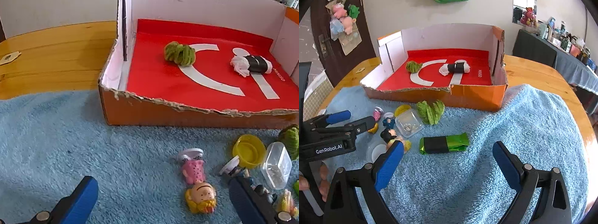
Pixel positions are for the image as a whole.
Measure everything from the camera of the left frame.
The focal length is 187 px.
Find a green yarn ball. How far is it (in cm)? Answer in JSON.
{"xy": [180, 54], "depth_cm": 21.9}
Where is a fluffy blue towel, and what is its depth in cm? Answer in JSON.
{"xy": [117, 154], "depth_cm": 14.8}
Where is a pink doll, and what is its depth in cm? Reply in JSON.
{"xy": [198, 184], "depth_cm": 12.2}
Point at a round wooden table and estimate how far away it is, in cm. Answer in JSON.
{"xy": [47, 54], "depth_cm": 25.4}
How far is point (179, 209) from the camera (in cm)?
12.4
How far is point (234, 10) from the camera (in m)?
0.26
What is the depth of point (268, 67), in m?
0.23
